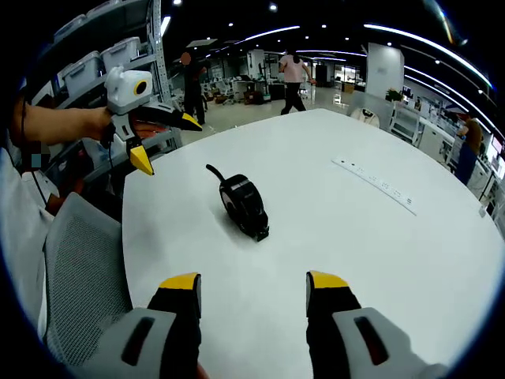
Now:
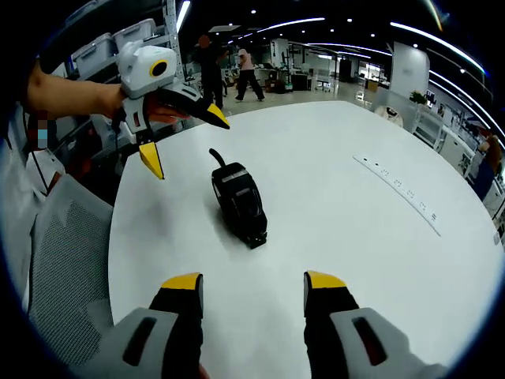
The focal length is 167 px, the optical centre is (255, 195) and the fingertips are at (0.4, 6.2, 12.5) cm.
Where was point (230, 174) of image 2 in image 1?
[237, 183]
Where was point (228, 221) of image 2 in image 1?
[237, 221]
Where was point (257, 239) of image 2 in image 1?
[262, 233]
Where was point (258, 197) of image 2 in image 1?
[260, 199]
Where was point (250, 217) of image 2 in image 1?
[256, 215]
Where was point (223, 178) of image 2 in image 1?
[232, 187]
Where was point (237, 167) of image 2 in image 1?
[241, 178]
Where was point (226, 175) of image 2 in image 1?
[234, 184]
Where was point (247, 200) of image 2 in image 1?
[253, 201]
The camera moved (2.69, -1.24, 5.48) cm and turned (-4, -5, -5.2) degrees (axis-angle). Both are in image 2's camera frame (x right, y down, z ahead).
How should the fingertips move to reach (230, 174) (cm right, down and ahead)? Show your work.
Match in image 1: (237, 183)
Lens distortion: small
Corrected for the turn = (237, 183) rotated by (4, 5, 5.2) degrees = (253, 170)
Shift in x = 253 − 230 = 23 px
Pixels from centre = 253 − 255 = -2 px
Depth = (focal length × move right − pixels from centre × move ahead) / shift = (167 × 2.69 − (-2) × 5.48) / 23 = (449.23 − (-10.96)) / 23 = 460.19 / 23 = 20.0 cm
Right of the camera = (x − centre x) × depth / focal length = (230 − 255) × 20.0 / 167 = -3.0 cm
Down from the camera = (y − centre y) × depth / focal length = (174 − 195) × 20.0 / 167 = -2.5 cm
From the fingertips = (right, down, depth) − fingertips = (-3.0, -2.5, 20.0) − (0.4, 6.2, 12.5) = (-3.4, -8.7, 7.5) cm
Between the fingers? no
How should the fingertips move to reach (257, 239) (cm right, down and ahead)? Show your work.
Match in image 1: (262, 233)
Lens distortion: small
Corrected for the turn = (262, 233) rotated by (4, 5, 5.2) degrees = (274, 222)
Shift in x = 274 − 257 = 17 px
Pixels from centre = 274 − 255 = 19 px
Depth = (focal length × move right − pixels from centre × move ahead) / shift = (167 × 2.69 − 19 × 5.48) / 17 = (449.23 − 104.12) / 17 = 345.11 / 17 = 20.3 cm
Right of the camera ≈ 0.3 cm
Down from the camera ≈ 5.5 cm
From the fingertips = (right, down, depth) − fingertips = (0.3, 5.5, 20.3) − (0.4, 6.2, 12.5) = (-0.1, -0.7, 7.8) cm
Between the fingers? no
